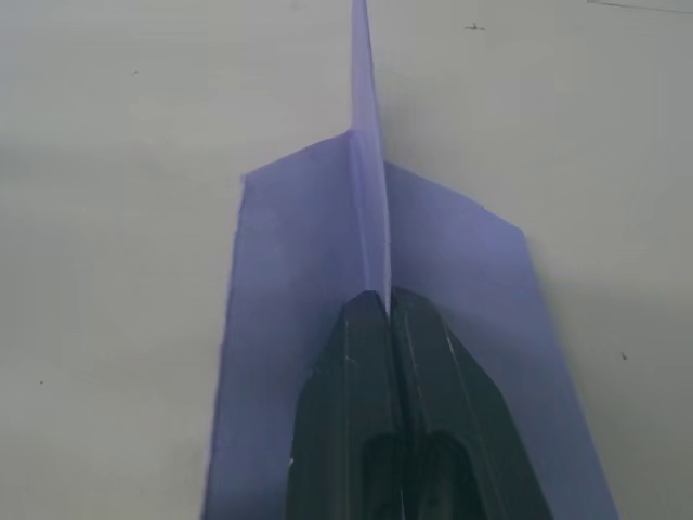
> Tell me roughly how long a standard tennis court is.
About 24 metres
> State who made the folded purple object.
I can't tell from the photo who made it.
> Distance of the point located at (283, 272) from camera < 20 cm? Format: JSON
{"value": true}
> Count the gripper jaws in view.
There are two gripper jaws in view.
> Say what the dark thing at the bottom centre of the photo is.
It looks like the pair of dark jaws of a gripper.
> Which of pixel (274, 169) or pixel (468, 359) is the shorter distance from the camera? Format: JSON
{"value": "pixel (468, 359)"}
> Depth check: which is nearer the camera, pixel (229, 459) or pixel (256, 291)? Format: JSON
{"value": "pixel (229, 459)"}
